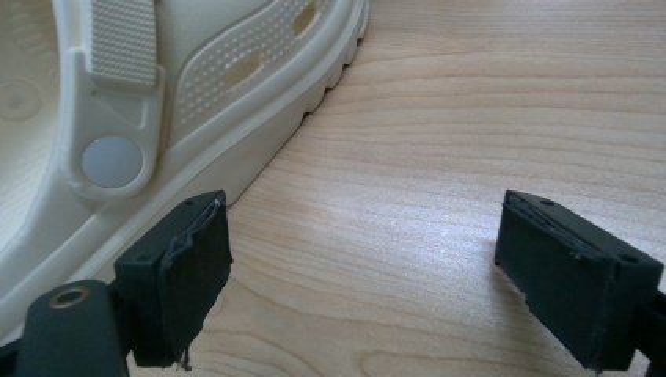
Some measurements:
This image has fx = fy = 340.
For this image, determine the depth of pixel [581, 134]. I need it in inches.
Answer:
4.8in
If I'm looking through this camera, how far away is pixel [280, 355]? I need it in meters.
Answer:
0.116m
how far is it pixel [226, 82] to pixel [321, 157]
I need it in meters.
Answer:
0.049m
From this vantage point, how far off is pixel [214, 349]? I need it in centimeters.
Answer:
12.4cm
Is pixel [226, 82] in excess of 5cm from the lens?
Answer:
Yes
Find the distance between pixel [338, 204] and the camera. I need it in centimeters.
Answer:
13.5cm
